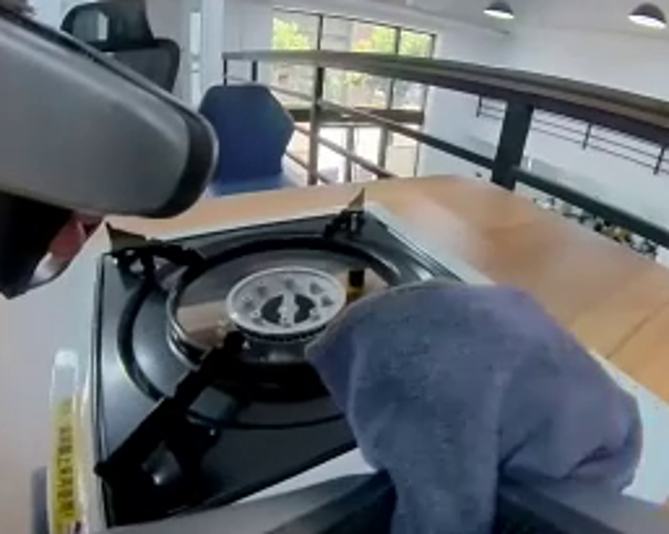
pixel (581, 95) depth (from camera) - 24.7in
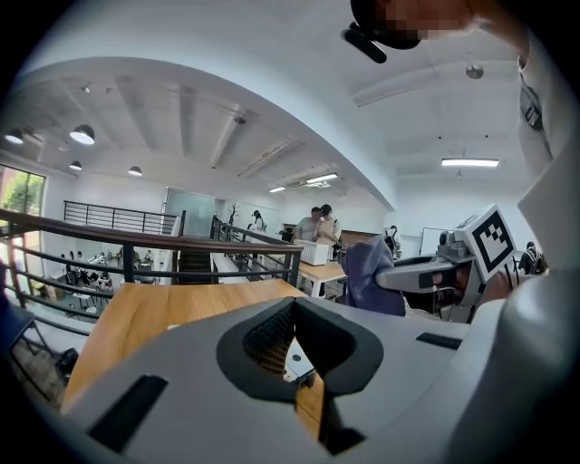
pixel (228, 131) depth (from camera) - 116.3in
